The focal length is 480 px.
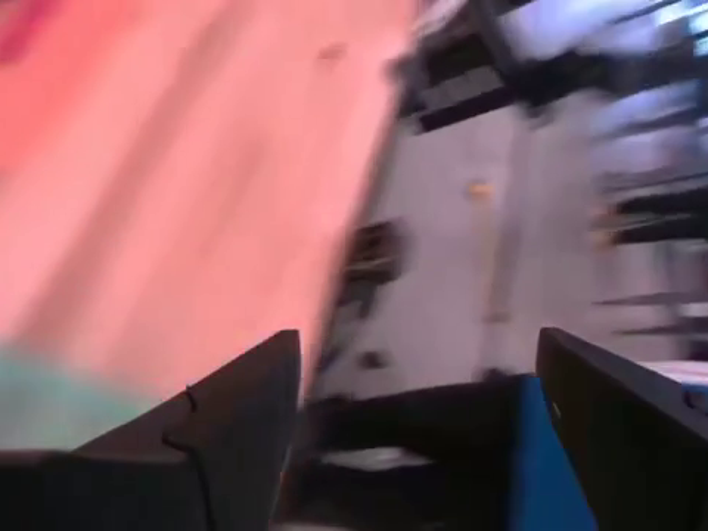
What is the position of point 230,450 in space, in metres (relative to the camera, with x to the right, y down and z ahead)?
(-0.018, 0.027, 0.069)

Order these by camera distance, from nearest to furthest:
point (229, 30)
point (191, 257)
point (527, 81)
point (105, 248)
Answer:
point (105, 248)
point (191, 257)
point (229, 30)
point (527, 81)

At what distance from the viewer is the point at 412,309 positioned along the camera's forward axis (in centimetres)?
176.9

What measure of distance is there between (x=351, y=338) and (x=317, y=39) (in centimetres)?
26.8

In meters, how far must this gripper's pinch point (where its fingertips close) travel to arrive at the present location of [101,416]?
0.228

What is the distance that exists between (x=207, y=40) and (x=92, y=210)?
6.03 inches

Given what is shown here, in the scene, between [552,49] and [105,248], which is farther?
[552,49]

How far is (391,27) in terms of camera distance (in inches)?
20.36

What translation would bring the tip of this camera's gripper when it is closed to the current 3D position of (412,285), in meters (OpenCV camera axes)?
(0.205, 0.055, 1.681)

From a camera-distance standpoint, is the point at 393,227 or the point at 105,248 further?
the point at 393,227

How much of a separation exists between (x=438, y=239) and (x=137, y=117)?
1.731 m

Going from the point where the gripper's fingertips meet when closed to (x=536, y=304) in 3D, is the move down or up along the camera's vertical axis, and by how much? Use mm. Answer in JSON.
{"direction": "down", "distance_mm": 193}

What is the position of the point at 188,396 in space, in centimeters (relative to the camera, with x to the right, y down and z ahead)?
(-2.5, 2.0, 7.4)

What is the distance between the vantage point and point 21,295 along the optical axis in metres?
0.247

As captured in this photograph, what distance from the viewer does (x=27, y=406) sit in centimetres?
24.2

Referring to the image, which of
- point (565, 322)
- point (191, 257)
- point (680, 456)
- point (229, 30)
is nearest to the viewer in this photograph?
point (680, 456)

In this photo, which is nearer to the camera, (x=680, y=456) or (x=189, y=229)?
(x=680, y=456)

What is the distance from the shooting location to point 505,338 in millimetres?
2242

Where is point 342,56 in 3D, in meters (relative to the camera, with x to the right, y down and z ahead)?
(-0.010, -0.197, 0.453)

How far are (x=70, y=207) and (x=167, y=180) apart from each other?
0.199 ft

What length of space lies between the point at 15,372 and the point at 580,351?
10.29 inches

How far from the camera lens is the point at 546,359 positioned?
100 mm

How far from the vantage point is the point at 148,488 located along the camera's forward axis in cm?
4.9

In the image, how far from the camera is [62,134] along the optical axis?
0.270 metres

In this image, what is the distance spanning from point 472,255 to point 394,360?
71.7cm

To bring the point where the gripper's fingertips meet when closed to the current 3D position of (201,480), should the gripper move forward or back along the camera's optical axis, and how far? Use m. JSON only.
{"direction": "back", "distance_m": 0.048}

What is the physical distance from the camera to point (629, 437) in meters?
0.072
